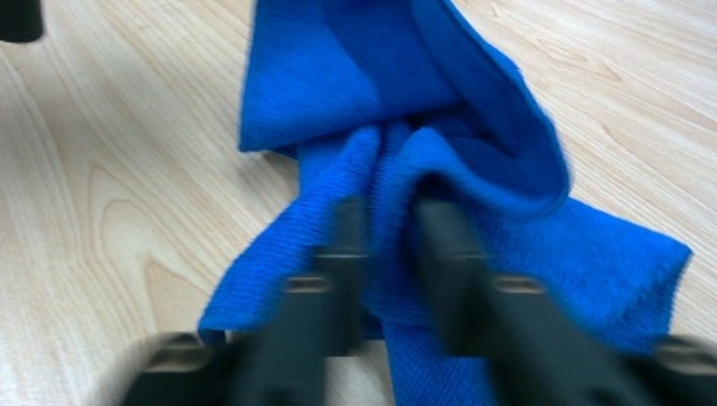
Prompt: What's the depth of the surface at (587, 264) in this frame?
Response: around 125 millimetres

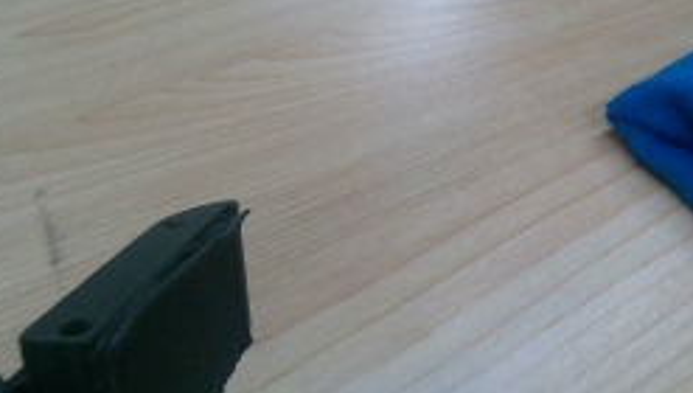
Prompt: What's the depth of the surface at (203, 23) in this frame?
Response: around 247 millimetres

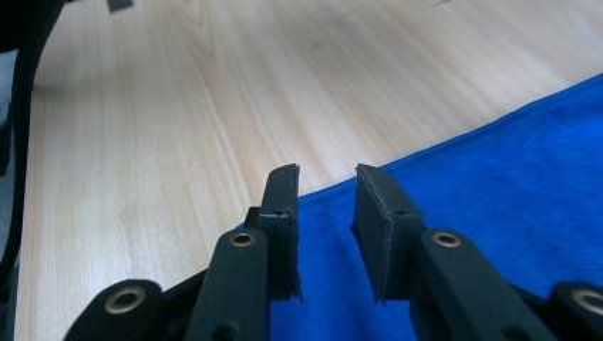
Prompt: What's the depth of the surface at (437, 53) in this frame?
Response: around 200 millimetres

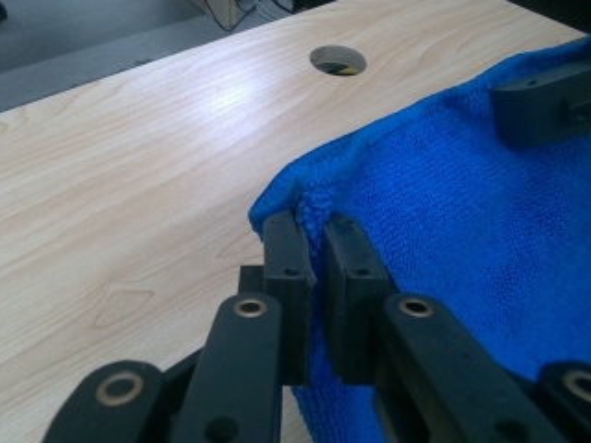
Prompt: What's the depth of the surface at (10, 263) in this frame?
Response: around 196 millimetres

